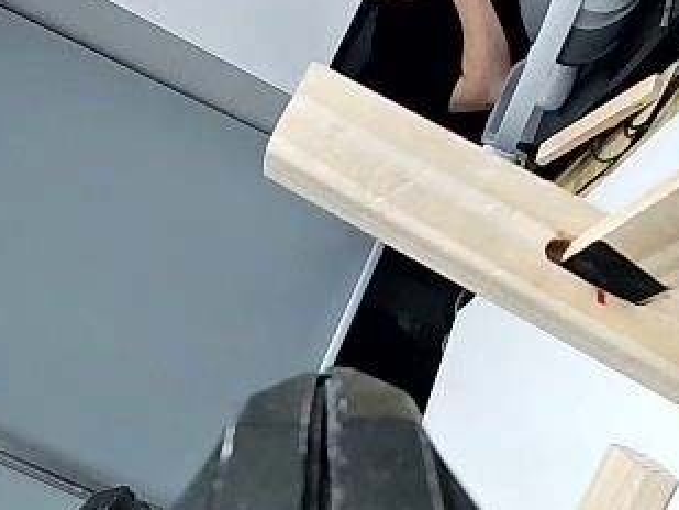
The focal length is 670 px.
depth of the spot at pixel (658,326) 191 mm
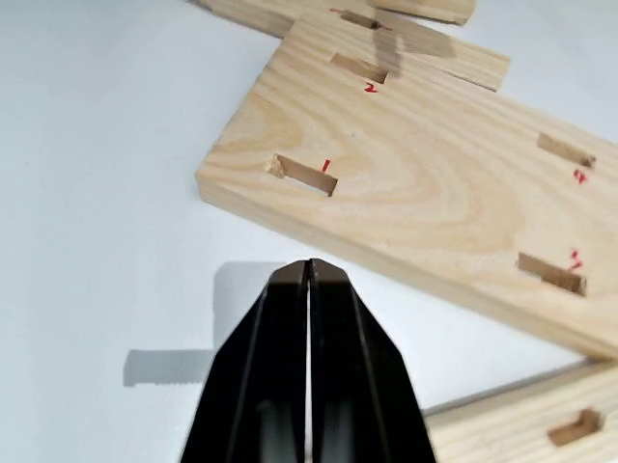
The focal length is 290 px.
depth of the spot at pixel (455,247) 141 mm
